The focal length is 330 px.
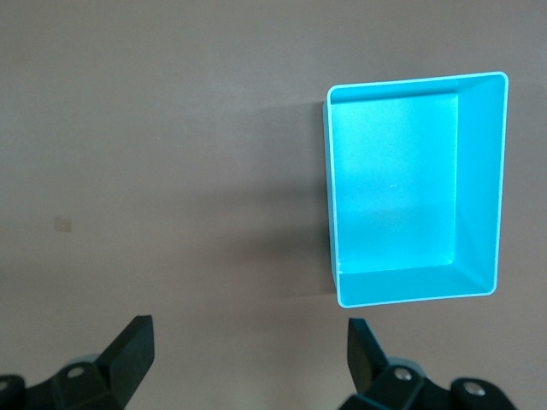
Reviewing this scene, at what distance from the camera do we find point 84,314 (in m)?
0.601

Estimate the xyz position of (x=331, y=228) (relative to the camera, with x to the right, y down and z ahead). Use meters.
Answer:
(0.092, 0.037, 0.547)

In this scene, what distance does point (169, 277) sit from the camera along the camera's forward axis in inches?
23.19

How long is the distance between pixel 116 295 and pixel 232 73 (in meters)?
0.438

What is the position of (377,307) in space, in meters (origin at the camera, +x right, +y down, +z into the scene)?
(0.187, 0.185, 0.605)

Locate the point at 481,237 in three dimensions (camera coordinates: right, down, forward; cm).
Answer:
(32.1, 4.9, 51.1)

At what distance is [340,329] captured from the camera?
61.3cm

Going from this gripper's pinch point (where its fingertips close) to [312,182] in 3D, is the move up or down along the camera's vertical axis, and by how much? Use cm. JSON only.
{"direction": "up", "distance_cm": 10.0}

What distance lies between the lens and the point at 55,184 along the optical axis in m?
0.555

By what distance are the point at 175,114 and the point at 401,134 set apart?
373 millimetres

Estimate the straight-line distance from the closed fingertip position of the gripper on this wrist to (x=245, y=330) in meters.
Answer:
0.480

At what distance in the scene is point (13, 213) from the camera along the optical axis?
56.3 cm

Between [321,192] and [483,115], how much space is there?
26.6 cm

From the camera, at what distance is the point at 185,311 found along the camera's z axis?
60.2 cm

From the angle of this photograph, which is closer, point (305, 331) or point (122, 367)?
point (122, 367)

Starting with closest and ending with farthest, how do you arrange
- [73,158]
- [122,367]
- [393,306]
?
[122,367] < [73,158] < [393,306]

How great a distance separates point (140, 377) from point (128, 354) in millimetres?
17

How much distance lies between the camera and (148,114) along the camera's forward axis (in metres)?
0.536

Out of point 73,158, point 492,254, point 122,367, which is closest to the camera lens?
point 122,367

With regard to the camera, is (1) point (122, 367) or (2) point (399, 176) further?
(2) point (399, 176)

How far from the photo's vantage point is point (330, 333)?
2.015 feet

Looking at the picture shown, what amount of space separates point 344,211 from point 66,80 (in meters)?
0.503

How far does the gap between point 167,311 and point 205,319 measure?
0.235 feet

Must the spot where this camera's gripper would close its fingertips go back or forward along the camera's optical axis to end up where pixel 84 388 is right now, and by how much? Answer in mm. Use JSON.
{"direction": "back", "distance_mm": 65}

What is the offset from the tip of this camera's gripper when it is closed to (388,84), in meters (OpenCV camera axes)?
(0.167, -0.228, 0.292)

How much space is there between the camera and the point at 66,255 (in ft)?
1.900

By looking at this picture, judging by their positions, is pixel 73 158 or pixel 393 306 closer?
pixel 73 158
